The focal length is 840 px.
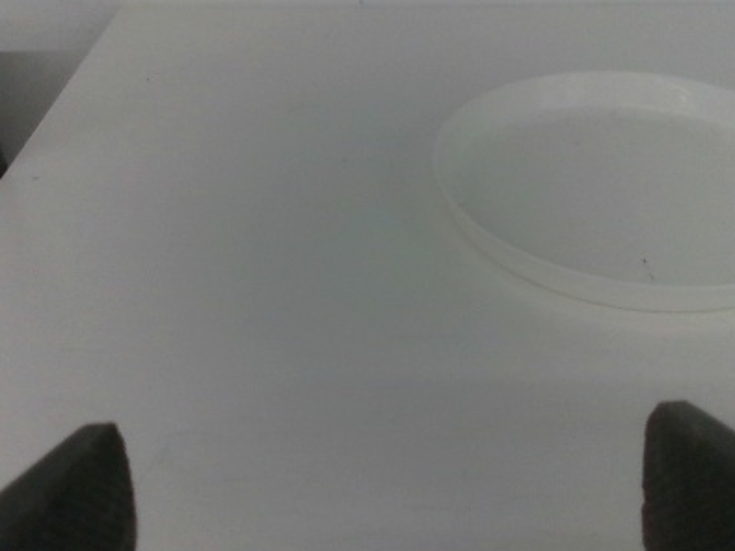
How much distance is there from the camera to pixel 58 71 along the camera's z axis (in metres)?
0.617

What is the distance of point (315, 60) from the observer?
0.520 meters

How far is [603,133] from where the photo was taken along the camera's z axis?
0.437 m

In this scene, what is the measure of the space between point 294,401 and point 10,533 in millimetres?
216

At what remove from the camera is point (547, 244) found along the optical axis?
36.5cm

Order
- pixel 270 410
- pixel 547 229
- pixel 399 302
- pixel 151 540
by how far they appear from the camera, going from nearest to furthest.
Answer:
pixel 151 540 < pixel 270 410 < pixel 399 302 < pixel 547 229

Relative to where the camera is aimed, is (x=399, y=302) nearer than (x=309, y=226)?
Yes

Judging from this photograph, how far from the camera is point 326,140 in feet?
1.448

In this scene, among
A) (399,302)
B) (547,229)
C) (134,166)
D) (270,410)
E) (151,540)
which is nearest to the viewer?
(151,540)

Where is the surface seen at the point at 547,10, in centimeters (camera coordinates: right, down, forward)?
(12.4, -18.2, 57.5)

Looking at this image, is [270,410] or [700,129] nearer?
[270,410]

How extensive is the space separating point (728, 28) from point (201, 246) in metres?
0.382

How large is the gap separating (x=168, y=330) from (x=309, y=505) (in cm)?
10.1

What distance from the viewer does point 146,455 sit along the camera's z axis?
0.929 feet

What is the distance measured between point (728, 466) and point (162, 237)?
0.314m

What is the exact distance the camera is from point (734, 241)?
364 mm

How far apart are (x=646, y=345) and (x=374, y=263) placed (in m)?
0.115

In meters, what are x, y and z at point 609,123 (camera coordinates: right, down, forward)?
(0.127, -0.080, 0.444)

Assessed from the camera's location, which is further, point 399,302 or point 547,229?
point 547,229

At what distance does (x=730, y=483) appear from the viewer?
0.094 m

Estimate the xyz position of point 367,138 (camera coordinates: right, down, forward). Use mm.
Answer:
(0, -72, 442)

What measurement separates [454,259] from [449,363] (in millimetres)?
62

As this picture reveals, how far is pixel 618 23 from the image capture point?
553 mm
